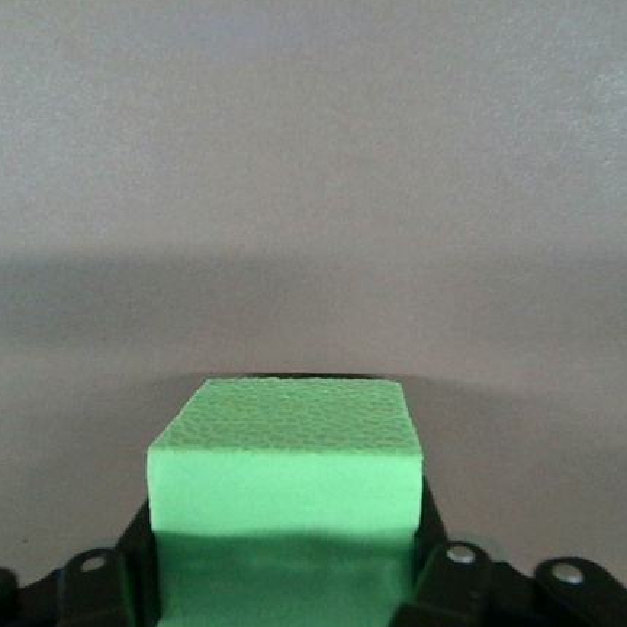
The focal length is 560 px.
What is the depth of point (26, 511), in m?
0.204
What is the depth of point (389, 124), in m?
0.175
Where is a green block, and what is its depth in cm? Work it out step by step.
Location: (286, 481)
Edge pixels: (151, 509), (420, 509)
Size in pixels = 420 − 151 = 269 px
Real size ≈ 6.0 cm
Depth = focal length × real size / size in pixels = 560 × 6.0 / 269 = 12.5 cm
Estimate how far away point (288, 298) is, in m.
0.187
